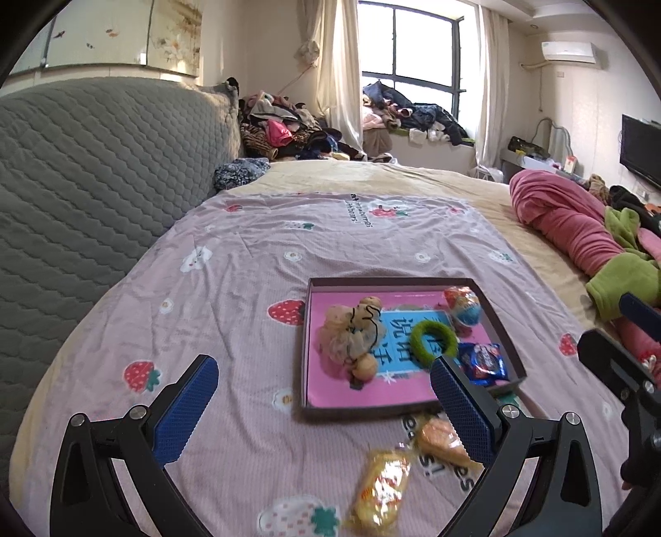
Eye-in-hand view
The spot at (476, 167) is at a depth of 2275 millimetres.
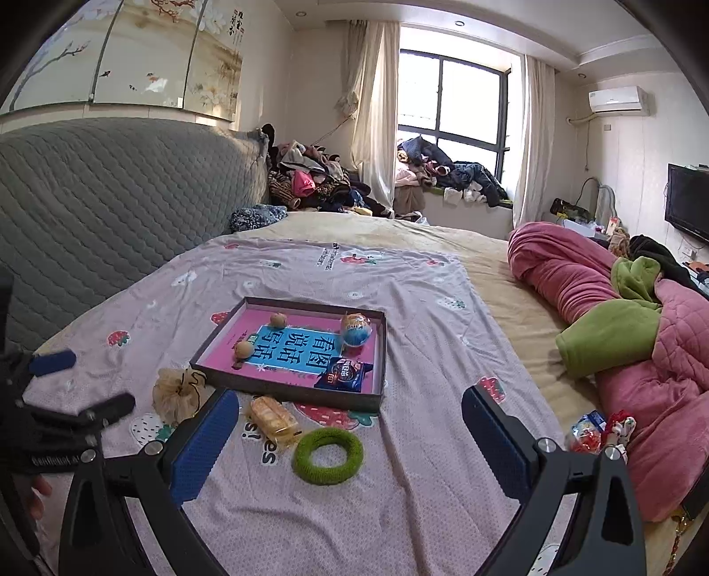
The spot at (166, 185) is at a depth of 787 millimetres.
